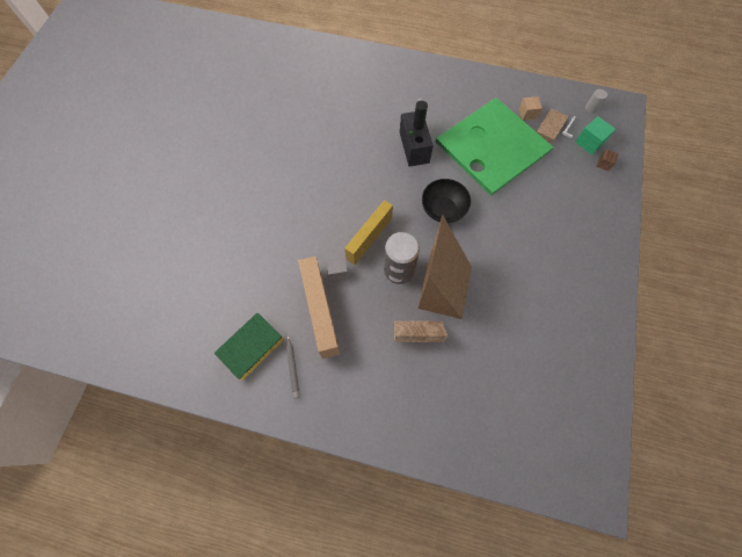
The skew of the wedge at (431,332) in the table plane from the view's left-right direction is 0 degrees.
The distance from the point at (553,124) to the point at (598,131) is 104 mm.
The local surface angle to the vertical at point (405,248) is 90 degrees.
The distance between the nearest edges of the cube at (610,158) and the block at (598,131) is 16 mm.
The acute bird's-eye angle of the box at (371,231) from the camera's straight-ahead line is 36 degrees.
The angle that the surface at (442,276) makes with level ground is 63 degrees.
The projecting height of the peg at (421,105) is 64 mm.
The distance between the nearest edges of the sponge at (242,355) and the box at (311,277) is 68 mm.
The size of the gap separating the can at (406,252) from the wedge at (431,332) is 80 mm.
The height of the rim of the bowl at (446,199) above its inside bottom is 34 mm.
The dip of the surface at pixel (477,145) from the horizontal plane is 0 degrees.
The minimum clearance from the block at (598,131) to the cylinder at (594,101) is 58 mm.
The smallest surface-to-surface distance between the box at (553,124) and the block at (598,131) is 45 mm.
